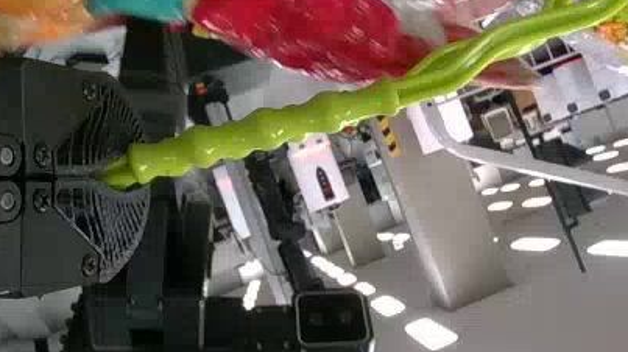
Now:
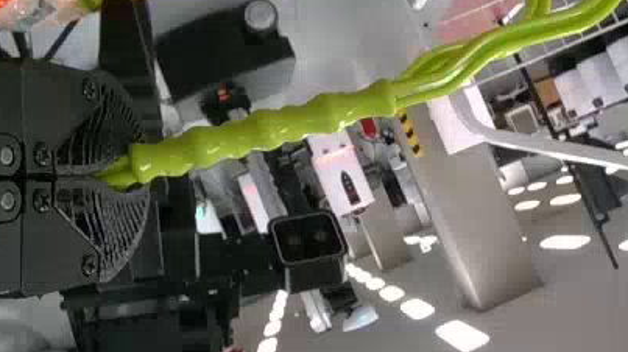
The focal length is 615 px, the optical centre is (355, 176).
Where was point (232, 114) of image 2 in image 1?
[210, 108]
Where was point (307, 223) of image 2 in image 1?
moved
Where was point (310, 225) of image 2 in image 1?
moved
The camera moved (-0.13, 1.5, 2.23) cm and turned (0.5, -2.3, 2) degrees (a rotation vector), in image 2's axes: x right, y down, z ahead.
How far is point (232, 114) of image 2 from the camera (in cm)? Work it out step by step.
Match in image 1: (210, 108)
Lens distortion: small
With the camera's turn undone = (210, 108) rotated by (-0.5, 2.3, -2) degrees = (234, 119)
Shift in y = 119 - 114 = 5 px, too small to triangulate
Depth by eye: about 299.8 cm
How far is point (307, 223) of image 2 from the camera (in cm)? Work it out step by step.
Match in image 1: it moved, so can't triangulate
Depth by eye: about 42.0 cm
